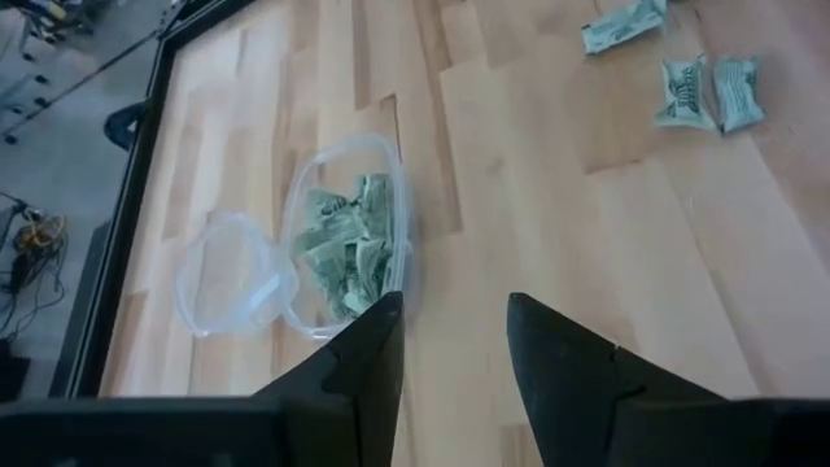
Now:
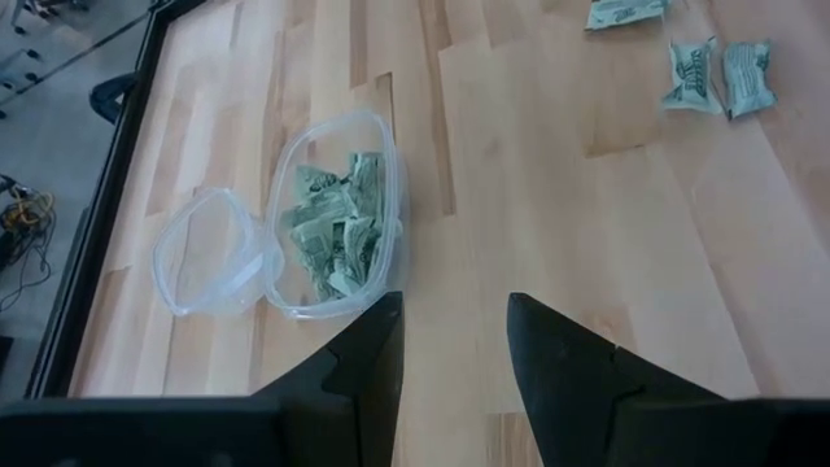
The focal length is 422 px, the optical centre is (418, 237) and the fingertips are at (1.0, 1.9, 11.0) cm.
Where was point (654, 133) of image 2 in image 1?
[651, 149]
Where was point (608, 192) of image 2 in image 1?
[609, 206]
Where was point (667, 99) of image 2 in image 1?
[661, 116]
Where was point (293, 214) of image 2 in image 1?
[306, 237]
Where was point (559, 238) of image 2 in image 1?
[563, 250]
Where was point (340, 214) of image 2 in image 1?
[351, 236]
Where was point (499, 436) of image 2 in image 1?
[514, 448]
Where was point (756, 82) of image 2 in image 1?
[746, 98]
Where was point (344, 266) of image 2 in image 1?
[357, 287]
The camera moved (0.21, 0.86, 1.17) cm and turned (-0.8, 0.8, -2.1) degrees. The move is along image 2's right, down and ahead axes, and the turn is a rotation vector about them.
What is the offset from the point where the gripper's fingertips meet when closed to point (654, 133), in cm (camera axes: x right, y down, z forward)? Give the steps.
Same point in image 1: (651, 149)
Lens distortion: small
Corrected for the turn = (651, 149) rotated by (0.8, -0.8, 2.1) degrees = (647, 152)
Shift in y = 152 - 133 = 19 px
Pixels from centre = 152 - 237 = -85 px
Depth = (focal length · move down - pixels from centre · move ahead) / shift = (422 · 0.86 - (-85) · 1.17) / 19 = (362.92 - (-99.45)) / 19 = 462.37 / 19 = 24.3 cm
Right of the camera = (x - centre x) · depth / focal length = (654 - 418) · 24.3 / 422 = 13.6 cm
Down from the camera = (y - centre y) · depth / focal length = (133 - 237) · 24.3 / 422 = -6.0 cm
Offset = (right, down, depth) - fingertips = (13.6, -6.0, 24.3) - (1.0, 1.9, 11.0) = (12.6, -7.9, 13.3) cm
Is that point where the fingertips would close? no
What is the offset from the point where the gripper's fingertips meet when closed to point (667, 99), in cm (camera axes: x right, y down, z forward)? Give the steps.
Same point in image 1: (661, 116)
Lens distortion: small, but the shift is too small to rely on once the turn is undone
Depth by eye ≈ 24.3 cm
Right of the camera ≈ 14.5 cm
Down from the camera ≈ -8.1 cm
Offset = (right, down, depth) - fingertips = (14.5, -8.1, 24.3) - (1.0, 1.9, 11.0) = (13.5, -10.0, 13.3) cm
Is that point where the fingertips would close? no
